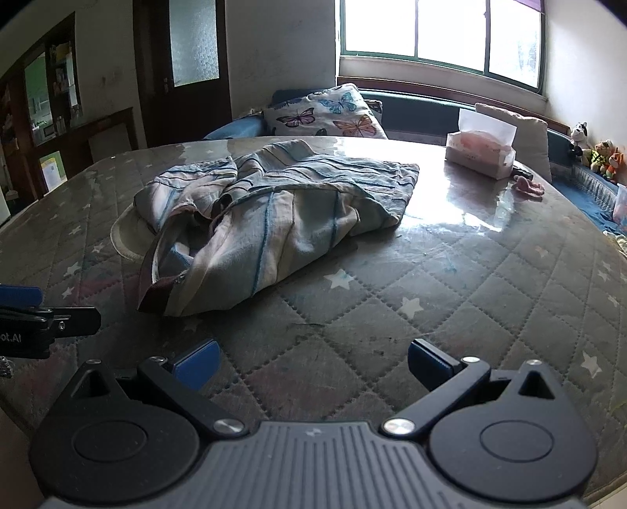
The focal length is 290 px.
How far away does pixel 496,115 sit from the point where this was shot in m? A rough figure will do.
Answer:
around 1.4 metres
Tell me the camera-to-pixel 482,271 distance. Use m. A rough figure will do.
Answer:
around 0.2 metres
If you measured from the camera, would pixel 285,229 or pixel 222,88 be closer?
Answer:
pixel 285,229
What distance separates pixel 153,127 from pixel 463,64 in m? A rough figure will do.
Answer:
around 2.9 metres
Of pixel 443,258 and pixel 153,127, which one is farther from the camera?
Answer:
pixel 153,127
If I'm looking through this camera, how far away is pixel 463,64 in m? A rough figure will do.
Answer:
around 1.9 metres
